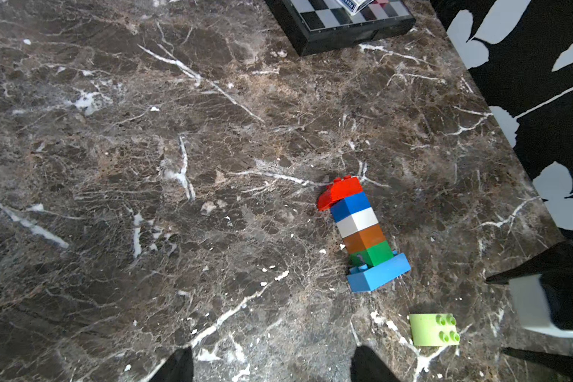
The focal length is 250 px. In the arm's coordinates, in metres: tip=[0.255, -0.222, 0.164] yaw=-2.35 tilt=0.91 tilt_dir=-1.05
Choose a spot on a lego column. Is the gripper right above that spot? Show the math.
Lego column: pixel (363, 230)
Spot straight below the gripper: (216, 339)
Error right in the picture ≈ 0.148 m
Error up in the picture ≈ 0.102 m
Picture right, in the arm's axes = (cos(yaw), sin(yaw)) = (cos(-2.35), sin(-2.35)) = (-0.703, -0.711)
Picture up, in the arm's axes = (-sin(yaw), cos(yaw)) = (0.711, -0.703)
Move = error right · picture right + error up · picture up = 0.148 · (-0.703, -0.711) + 0.102 · (0.711, -0.703) = (-0.032, -0.177) m
Goal = tip + move = (0.255, -0.222) + (-0.032, -0.177) = (0.223, -0.399) m
Length of the move = √((-0.032)² + (-0.177)²) = 0.180 m
Lined up (within 0.02 m)? 0.180 ≥ 0.02, so no
